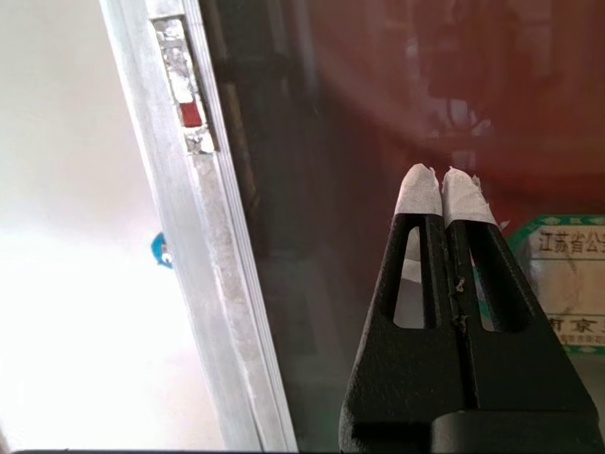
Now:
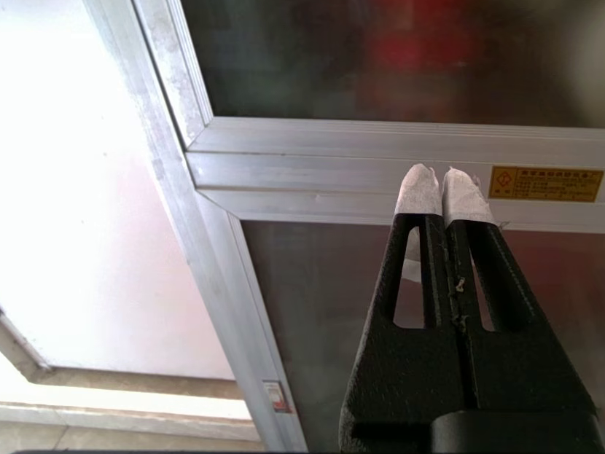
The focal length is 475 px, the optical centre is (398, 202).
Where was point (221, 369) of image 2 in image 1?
out of view
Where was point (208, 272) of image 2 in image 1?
out of view
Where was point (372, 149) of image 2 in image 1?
out of view
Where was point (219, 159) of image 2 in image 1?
out of view
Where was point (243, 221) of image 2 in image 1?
out of view
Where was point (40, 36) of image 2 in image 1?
[171, 380]
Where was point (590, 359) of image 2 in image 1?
out of view
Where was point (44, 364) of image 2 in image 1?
out of view
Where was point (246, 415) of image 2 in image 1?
out of view
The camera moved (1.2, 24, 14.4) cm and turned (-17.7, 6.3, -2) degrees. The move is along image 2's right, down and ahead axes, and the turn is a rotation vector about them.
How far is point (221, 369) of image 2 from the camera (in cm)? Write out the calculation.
Same point in image 1: out of view, so can't triangulate
Estimated depth ~ 105.3 cm
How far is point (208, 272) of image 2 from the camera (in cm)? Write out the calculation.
Same point in image 1: out of view, so can't triangulate
Estimated depth ~ 50.9 cm
